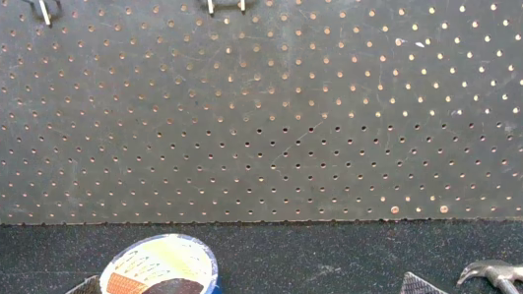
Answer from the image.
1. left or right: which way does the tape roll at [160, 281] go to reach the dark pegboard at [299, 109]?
right
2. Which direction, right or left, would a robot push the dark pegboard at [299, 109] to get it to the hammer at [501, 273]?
right
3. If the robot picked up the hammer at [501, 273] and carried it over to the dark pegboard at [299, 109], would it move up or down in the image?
up
